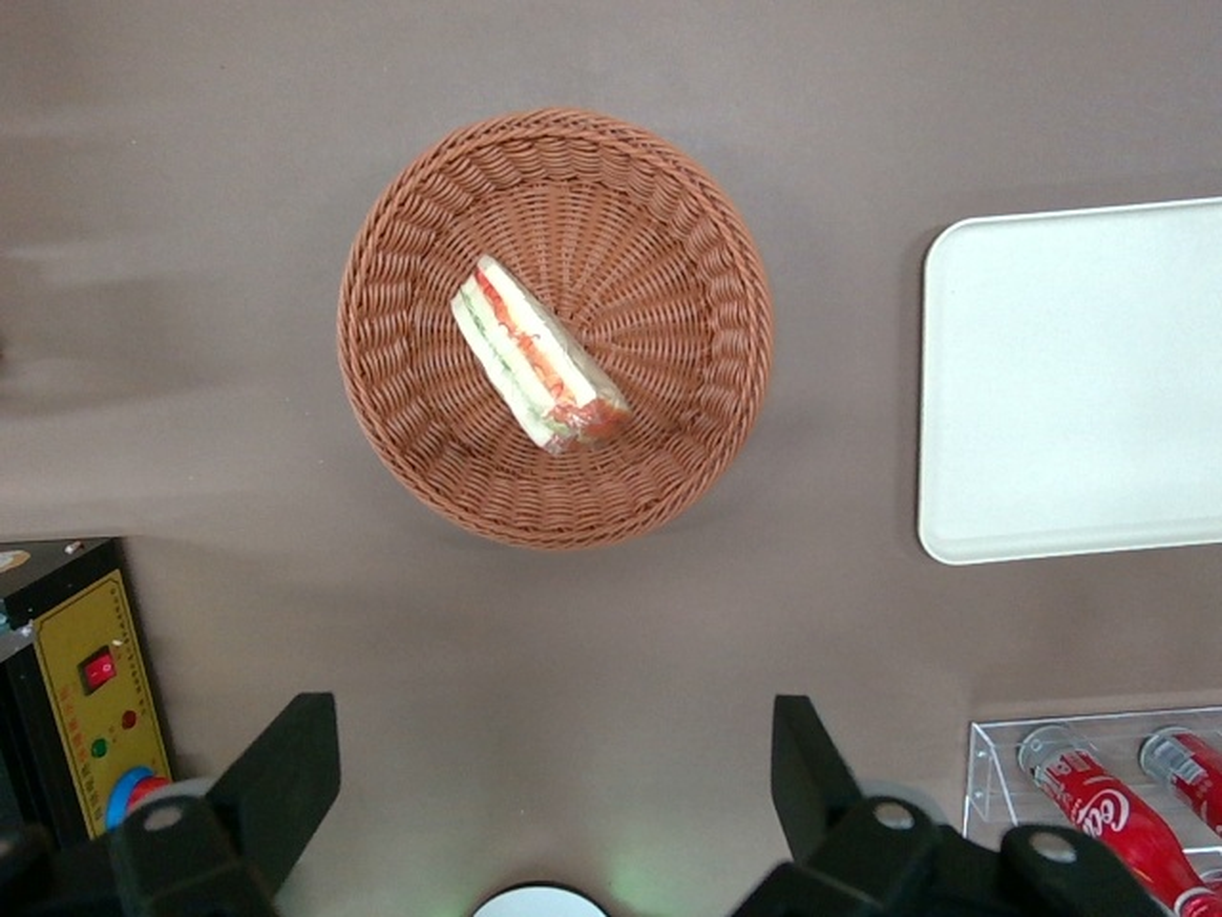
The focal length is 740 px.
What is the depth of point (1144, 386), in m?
0.564
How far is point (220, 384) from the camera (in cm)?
56.0
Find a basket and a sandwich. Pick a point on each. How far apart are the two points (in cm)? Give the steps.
Basket: at (411, 230), depth ~ 50.1 cm
Sandwich: at (537, 356), depth ~ 45.7 cm
Offset in the image plane ~ 12.9 cm
Depth offset = 50.1 - 45.7 = 4.4 cm
Straight-line distance = sqrt(offset in the image plane**2 + depth offset**2) = sqrt(12.9**2 + 4.4**2) = 13.6 cm
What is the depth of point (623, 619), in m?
0.615
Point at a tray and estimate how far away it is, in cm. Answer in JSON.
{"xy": [1077, 383], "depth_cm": 56.4}
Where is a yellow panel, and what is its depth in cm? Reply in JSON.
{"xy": [90, 698], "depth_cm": 53.8}
